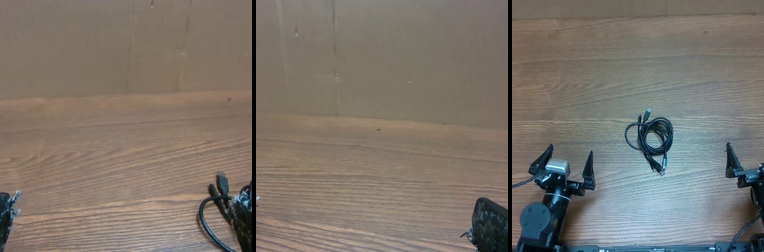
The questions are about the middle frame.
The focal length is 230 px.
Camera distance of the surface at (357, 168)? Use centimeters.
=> 42.4
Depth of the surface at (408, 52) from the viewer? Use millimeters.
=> 563
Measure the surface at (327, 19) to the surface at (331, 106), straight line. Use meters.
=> 0.227
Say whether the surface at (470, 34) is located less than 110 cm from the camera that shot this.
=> Yep.
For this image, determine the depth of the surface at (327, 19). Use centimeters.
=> 54.1
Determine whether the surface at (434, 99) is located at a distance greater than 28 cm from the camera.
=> Yep.
